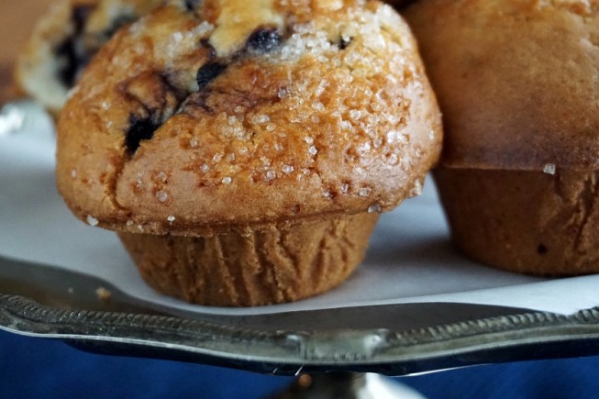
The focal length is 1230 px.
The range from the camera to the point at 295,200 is 252 millimeters.
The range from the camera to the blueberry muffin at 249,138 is 255 millimeters.
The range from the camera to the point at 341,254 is 279 millimeters.
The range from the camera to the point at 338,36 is 272 millimeters.
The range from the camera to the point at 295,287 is 276 millimeters.
